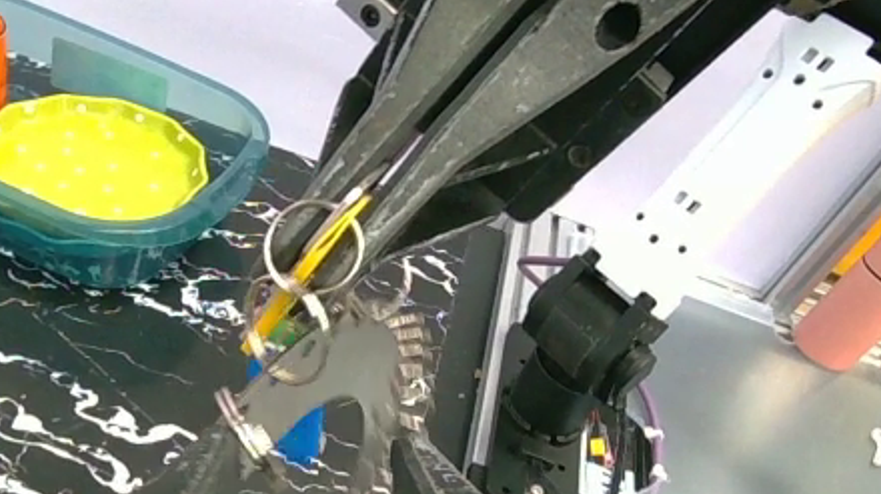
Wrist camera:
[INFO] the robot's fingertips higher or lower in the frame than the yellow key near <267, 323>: lower
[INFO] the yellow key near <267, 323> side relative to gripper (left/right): left
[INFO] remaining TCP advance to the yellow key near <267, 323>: 1 inch
